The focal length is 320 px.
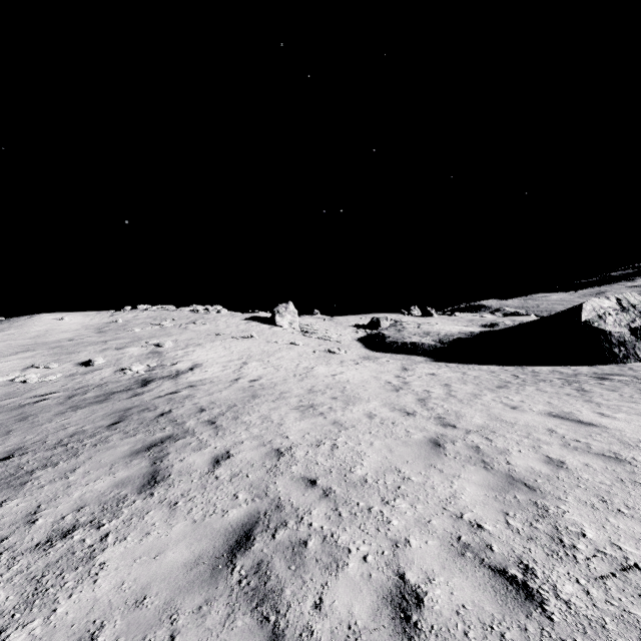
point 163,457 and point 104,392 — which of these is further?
point 104,392

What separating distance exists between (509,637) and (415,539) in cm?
118

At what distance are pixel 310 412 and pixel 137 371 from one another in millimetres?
12678

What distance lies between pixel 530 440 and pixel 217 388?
10.5 m

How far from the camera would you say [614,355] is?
23.2 metres

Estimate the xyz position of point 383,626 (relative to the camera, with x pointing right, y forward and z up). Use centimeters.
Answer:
(50, 258, -247)

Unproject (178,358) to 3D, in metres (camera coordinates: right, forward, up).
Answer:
(-9.32, 21.08, -2.47)

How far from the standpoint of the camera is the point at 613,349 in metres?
23.3

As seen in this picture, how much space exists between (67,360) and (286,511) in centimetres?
2157

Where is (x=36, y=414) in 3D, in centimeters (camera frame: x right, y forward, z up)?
(-943, 1065, -311)

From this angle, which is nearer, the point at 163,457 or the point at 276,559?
the point at 276,559

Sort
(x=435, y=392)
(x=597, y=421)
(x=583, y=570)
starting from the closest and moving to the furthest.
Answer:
(x=583, y=570)
(x=597, y=421)
(x=435, y=392)

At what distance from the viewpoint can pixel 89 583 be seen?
10.8ft

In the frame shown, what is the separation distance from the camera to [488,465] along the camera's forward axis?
5414 millimetres

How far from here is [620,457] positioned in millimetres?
5523

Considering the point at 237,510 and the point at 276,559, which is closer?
the point at 276,559

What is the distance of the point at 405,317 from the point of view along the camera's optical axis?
6862 centimetres

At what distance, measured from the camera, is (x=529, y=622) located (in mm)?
2570

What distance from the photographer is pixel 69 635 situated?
274cm

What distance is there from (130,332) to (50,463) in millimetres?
28399

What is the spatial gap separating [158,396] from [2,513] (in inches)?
291

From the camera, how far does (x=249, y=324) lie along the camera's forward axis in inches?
1459

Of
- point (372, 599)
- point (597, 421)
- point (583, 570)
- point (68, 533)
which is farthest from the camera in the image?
point (597, 421)
